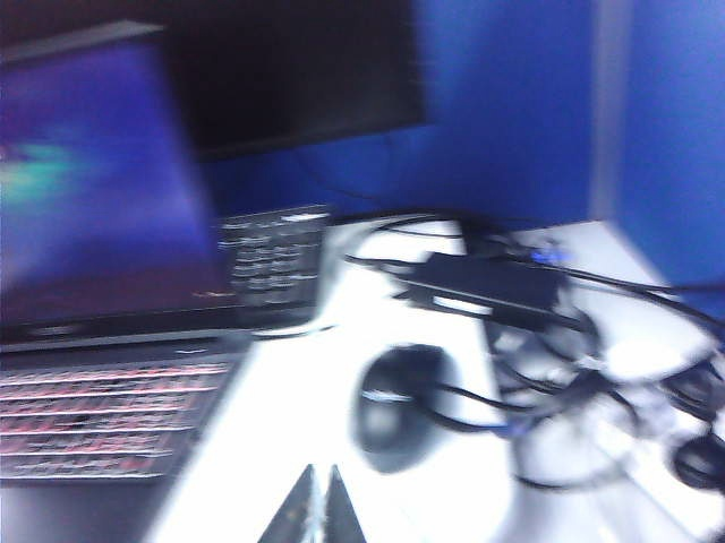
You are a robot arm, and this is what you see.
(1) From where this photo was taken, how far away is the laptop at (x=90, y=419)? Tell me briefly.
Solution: Approximately 363 millimetres.
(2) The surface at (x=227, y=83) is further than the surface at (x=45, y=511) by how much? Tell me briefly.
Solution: Estimated 175 millimetres.
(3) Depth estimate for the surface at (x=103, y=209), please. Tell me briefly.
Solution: Estimated at 380 millimetres.
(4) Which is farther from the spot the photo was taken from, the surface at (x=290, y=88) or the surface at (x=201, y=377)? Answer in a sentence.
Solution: It would be the surface at (x=290, y=88).
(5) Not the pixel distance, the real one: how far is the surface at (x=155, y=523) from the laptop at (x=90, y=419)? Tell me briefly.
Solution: Around 118 millimetres, point to point.
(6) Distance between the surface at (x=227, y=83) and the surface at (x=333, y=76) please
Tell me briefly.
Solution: About 97 millimetres apart.
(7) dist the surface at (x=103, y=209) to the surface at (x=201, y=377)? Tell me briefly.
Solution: Around 142 millimetres, point to point.
